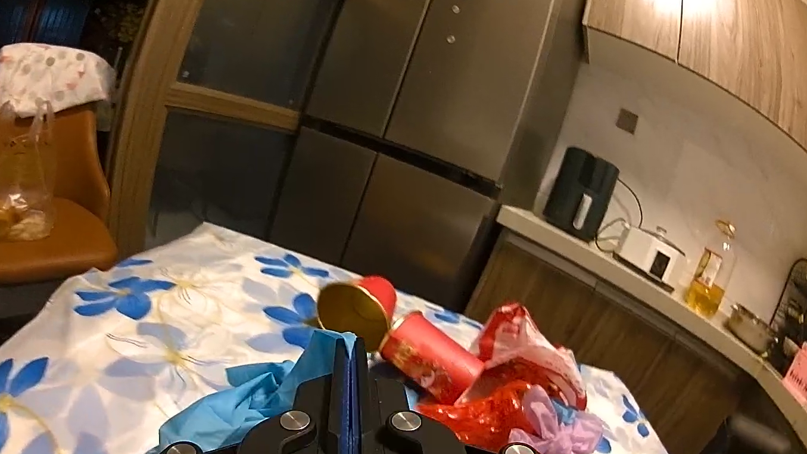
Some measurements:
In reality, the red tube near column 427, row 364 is 0.05 metres wide.
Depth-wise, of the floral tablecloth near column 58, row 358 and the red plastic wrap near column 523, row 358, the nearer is the floral tablecloth.
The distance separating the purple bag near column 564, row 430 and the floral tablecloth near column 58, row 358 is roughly 0.39 metres.
